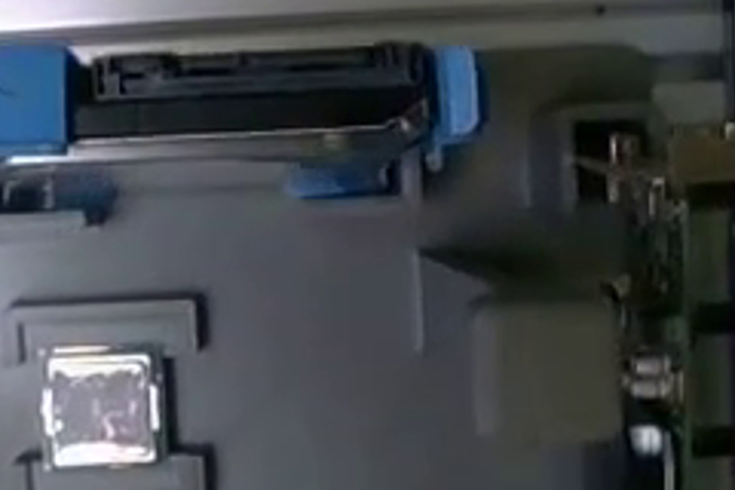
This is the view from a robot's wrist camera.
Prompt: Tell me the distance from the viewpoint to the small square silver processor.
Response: 36.0 cm

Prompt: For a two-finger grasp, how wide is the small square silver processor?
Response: 3.5 cm

